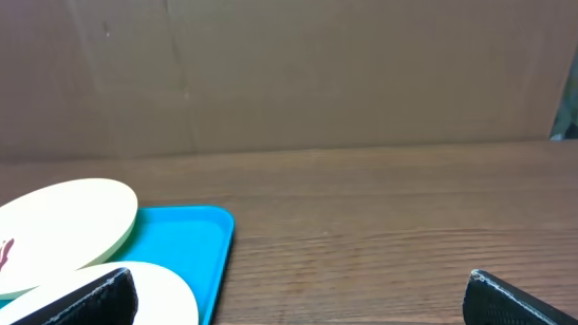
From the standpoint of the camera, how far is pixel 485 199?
43.9 centimetres

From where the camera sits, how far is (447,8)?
0.508 m

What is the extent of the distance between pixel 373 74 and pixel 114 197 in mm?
426

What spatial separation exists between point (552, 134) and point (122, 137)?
2.542 ft

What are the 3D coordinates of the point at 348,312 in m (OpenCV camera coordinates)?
(0.052, 0.132, 0.299)

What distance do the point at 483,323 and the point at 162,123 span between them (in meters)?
0.607

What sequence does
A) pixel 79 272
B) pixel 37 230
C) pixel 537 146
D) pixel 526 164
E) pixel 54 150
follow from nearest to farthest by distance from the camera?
pixel 79 272 < pixel 37 230 < pixel 526 164 < pixel 537 146 < pixel 54 150

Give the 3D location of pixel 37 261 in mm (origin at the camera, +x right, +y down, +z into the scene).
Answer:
(-278, 109, 382)

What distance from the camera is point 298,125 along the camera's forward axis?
1.988 feet

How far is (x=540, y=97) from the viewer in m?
0.564

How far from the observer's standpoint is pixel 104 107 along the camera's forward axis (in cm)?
60.3

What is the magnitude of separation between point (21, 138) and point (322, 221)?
588 mm

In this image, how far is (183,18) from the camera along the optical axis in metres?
0.530

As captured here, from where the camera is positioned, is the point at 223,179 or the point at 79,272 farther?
the point at 223,179

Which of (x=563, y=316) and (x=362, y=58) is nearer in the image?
(x=563, y=316)

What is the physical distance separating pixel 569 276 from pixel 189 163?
536mm

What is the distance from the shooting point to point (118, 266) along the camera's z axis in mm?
342

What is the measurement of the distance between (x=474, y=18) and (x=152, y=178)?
563 mm

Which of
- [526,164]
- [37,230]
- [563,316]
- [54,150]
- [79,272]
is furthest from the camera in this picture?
[54,150]

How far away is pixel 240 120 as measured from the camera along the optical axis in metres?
0.607

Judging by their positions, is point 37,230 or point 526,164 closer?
point 37,230

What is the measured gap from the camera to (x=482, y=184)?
47.5 centimetres

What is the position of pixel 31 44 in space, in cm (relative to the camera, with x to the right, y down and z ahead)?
(-41.5, -19.0, 55.7)
